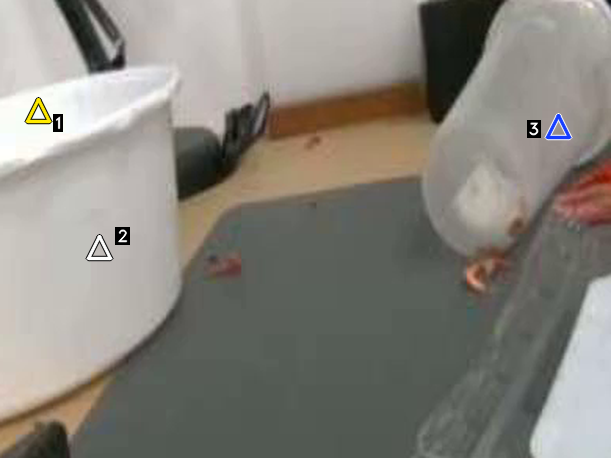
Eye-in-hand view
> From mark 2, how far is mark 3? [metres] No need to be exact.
~0.26 m
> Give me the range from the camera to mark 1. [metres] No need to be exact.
~0.52 m
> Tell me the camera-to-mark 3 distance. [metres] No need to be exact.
~0.44 m
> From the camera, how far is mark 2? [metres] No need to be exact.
~0.36 m
